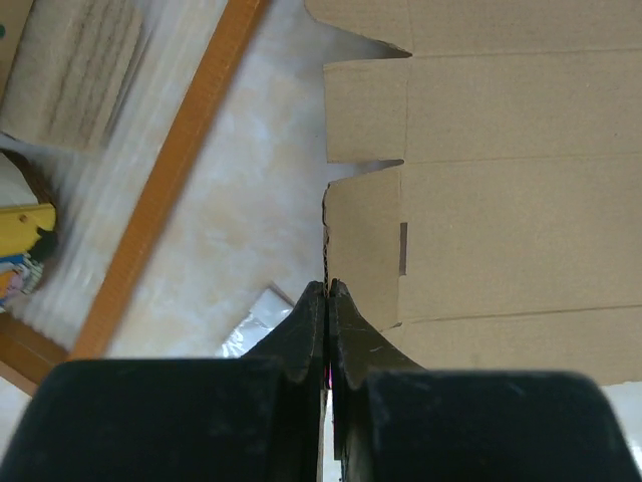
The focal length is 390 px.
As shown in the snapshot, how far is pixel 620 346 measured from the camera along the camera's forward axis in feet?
0.75

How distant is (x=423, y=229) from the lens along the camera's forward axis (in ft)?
0.69

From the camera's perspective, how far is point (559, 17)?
187 mm

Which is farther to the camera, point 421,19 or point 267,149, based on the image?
point 267,149

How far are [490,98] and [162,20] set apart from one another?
21.7 cm

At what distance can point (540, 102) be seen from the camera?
195mm

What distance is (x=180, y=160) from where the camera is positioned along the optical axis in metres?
0.25

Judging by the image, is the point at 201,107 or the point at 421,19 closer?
the point at 421,19

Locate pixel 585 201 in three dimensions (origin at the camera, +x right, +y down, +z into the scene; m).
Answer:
(0.140, -0.022, 0.209)

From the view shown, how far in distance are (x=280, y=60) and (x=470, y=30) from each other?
0.12 metres

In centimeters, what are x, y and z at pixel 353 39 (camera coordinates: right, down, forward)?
(1.7, -12.6, 24.4)

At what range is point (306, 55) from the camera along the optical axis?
0.25 m

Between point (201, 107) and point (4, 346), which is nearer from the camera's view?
point (201, 107)

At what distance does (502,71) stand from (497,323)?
136 mm

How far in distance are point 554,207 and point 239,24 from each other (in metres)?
0.21

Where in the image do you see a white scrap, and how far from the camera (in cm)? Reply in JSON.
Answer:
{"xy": [257, 321], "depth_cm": 27.4}

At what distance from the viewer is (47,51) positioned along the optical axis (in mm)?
203

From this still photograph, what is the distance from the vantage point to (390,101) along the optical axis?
0.19 m
